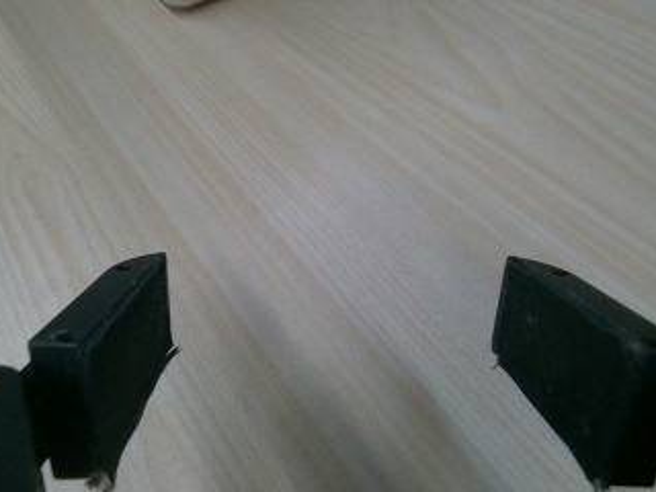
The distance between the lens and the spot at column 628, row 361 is seven centimetres.
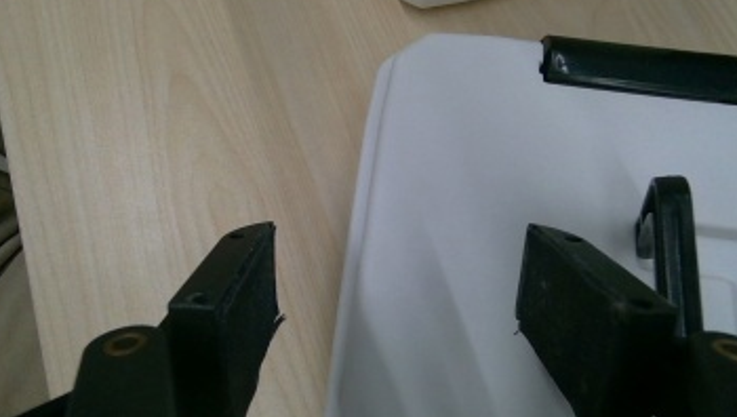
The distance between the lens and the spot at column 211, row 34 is nineteen centimetres.
